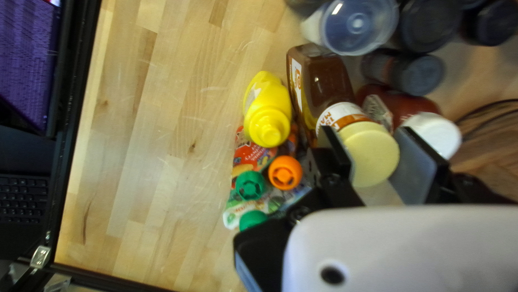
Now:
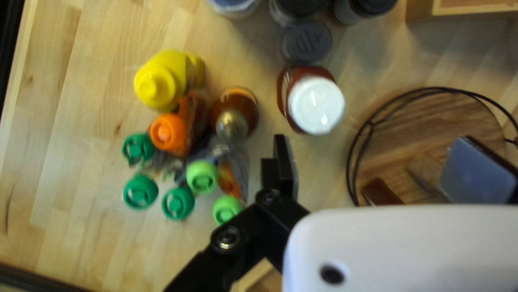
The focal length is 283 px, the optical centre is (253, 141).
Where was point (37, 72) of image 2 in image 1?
[112, 96]
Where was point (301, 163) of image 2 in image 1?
hidden
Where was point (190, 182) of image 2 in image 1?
hidden
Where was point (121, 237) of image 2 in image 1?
[192, 243]
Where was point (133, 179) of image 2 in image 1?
[249, 218]
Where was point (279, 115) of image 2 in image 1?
hidden
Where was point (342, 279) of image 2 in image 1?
on the gripper
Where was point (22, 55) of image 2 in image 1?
[96, 80]
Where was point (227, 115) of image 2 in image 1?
hidden
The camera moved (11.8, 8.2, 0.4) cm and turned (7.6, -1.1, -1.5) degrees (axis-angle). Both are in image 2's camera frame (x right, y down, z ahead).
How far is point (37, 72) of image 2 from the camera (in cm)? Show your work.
Same point in image 1: (112, 96)
Lens distortion: small
Corrected for the turn = (112, 96) rotated by (-7.6, 1.1, 1.5) degrees = (121, 131)
Disparity in x = 121 − 37 = 84 px
Pixels from centre = 121 − 253 = -132 px
Depth = (focal length × move right − pixels from centre × move ahead) / disparity = (283 × 11.8 − (-132) × 0.4) / 84 = (3339.4 − (-52.8)) / 84 = 3392.2 / 84 = 40.4 cm
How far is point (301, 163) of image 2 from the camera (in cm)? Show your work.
Same point in image 1: hidden, so can't triangulate
Depth by eye ≈ 44.2 cm
